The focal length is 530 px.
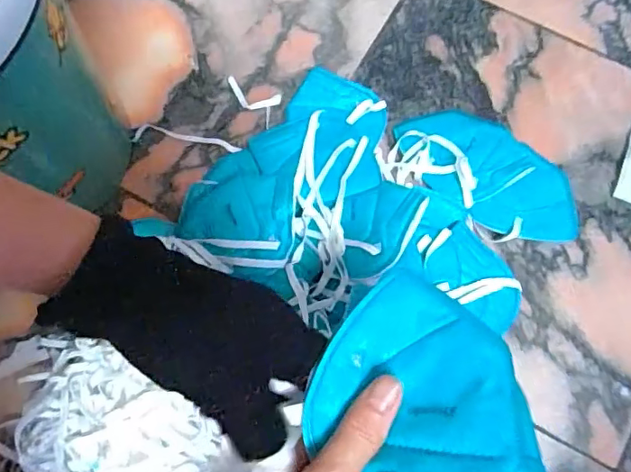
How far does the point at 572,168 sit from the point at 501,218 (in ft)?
0.353

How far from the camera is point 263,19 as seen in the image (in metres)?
0.622

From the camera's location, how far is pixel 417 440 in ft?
0.853

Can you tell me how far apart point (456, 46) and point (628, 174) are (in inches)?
9.13

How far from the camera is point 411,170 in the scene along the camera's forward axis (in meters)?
0.548

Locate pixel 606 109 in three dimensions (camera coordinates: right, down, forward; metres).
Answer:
(0.318, -0.139, 0.582)

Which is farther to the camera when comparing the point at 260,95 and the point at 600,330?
the point at 260,95

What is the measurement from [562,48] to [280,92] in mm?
325

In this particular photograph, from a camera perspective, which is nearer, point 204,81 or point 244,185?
point 244,185

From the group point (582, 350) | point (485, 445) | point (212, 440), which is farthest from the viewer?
point (582, 350)

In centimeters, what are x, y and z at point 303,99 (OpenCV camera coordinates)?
(-1.3, -15.0, 58.3)

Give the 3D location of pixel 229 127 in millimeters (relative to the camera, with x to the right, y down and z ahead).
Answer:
(-94, -118, 580)

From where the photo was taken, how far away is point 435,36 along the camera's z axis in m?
0.613

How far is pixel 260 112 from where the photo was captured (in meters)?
0.584

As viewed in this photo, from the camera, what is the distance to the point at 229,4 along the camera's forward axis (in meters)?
0.630

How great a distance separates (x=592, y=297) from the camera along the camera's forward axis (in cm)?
52.9

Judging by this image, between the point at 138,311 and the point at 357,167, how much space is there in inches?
12.23

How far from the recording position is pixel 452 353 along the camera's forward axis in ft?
0.914

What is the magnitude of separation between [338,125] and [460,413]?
0.365 metres

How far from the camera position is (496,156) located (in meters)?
0.553

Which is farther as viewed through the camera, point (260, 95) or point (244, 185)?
point (260, 95)

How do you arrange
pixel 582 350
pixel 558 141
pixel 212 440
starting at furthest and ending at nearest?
pixel 558 141
pixel 582 350
pixel 212 440

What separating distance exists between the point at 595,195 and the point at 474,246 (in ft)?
0.495
